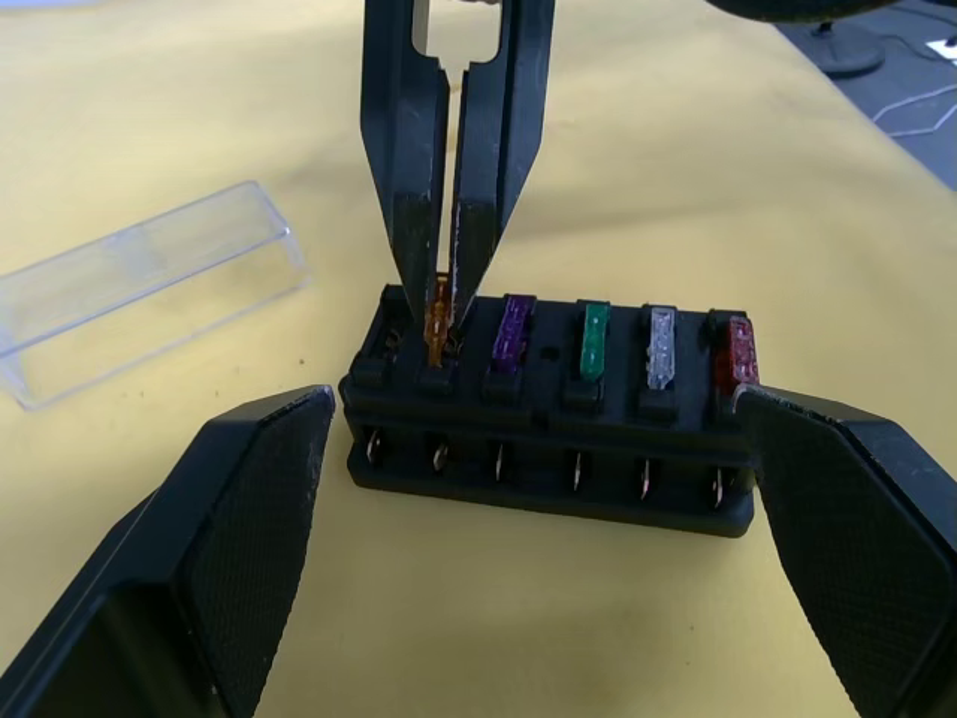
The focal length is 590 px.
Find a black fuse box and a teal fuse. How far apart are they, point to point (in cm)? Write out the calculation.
Black fuse box: pixel (540, 437), depth ≈ 13.4 cm
Teal fuse: pixel (595, 313), depth ≈ 14.1 cm
Difference across the image ≈ 3.2 cm
Depth difference = 14.1 - 13.4 = 0.7 cm
Straight-line distance = √(difference across the image² + depth difference²) = √(3.2² + 0.7²) = 3.3 cm
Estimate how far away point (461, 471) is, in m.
0.15
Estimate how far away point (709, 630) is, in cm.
12.5
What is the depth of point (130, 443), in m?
0.16
